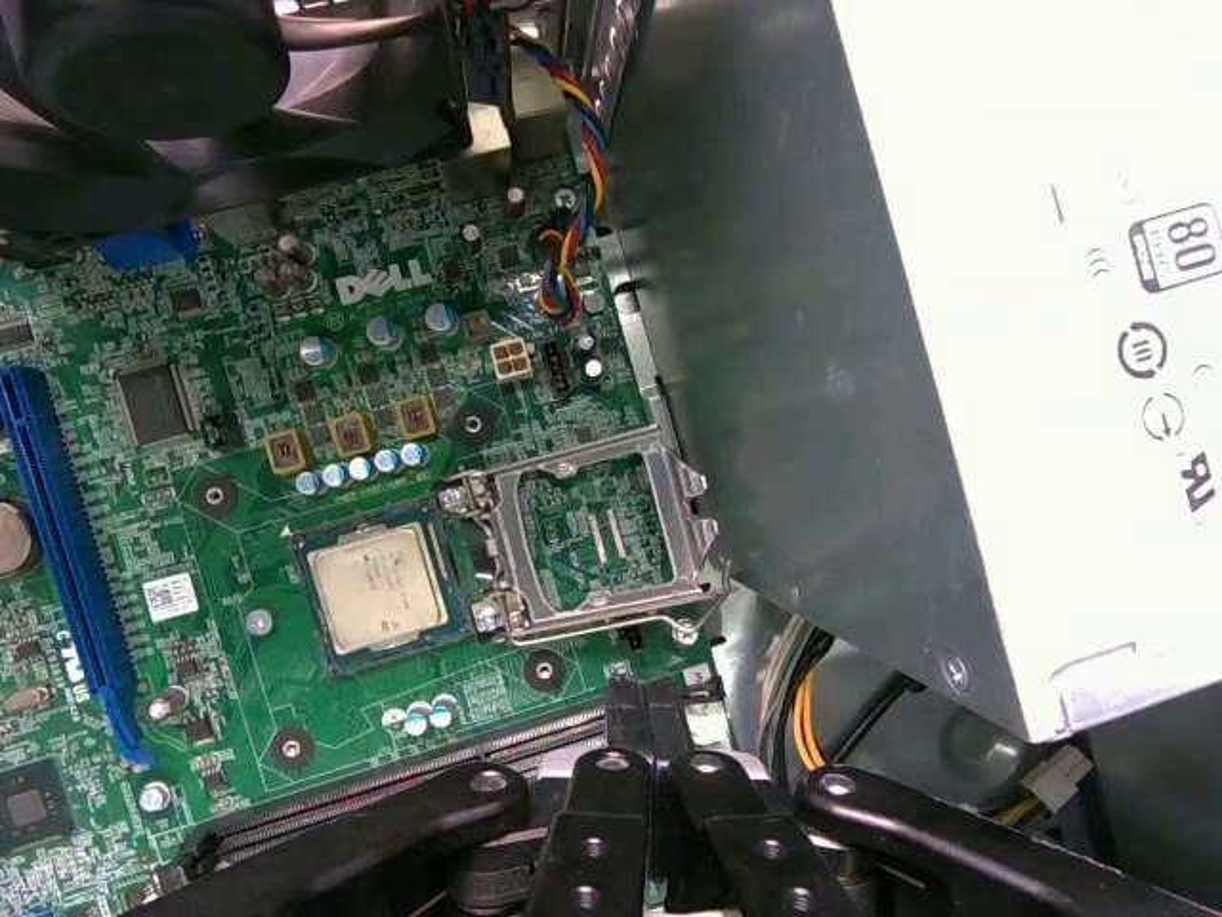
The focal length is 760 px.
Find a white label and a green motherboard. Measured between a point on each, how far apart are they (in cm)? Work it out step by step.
White label: at (172, 593), depth ≈ 21.0 cm
Green motherboard: at (210, 390), depth ≈ 21.2 cm
Gap across the image ≈ 5.8 cm
Depth gap = 21.2 - 21.0 = 0.2 cm
Distance = sqrt(gap across the image^2 + depth gap^2) = sqrt(5.8^2 + 0.2^2) = 5.8 cm
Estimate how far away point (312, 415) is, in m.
0.21
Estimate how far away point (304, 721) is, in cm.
21.5
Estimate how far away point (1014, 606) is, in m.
0.09
